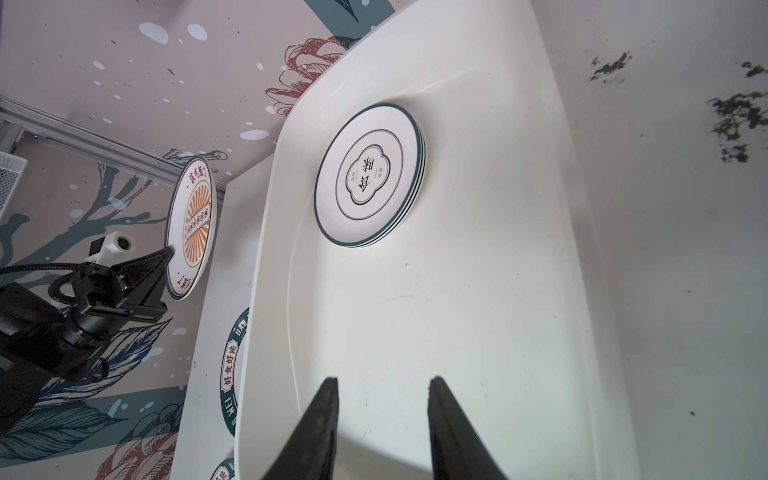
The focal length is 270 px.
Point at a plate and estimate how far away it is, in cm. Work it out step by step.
Position in the image: (190, 227)
Endpoints: (178, 299), (203, 159)
Span in pixels = √((203 − 178)² + (299 − 159)²) = 142 px
Actual span ≈ 17.9 cm
Depth = focal length × actual span / span in pixels = 270 × 17.9 / 142 = 34.0 cm
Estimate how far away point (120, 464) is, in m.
0.53
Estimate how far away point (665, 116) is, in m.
0.20
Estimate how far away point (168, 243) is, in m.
0.41
